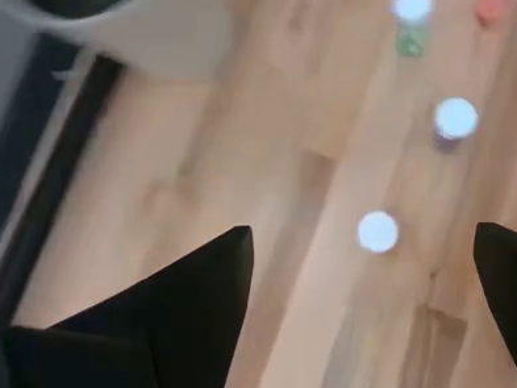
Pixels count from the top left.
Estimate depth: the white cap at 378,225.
I'd estimate 27.5 cm.
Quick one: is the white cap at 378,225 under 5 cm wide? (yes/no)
yes
